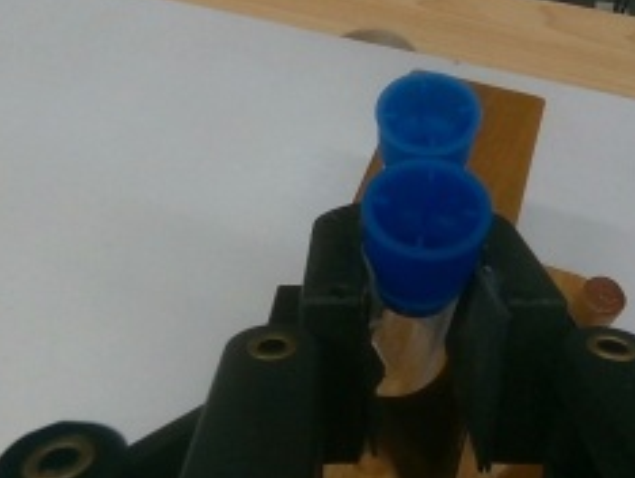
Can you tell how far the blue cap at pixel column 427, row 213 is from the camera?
Approx. 8 cm.

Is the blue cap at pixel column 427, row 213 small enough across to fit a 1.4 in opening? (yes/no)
Yes.

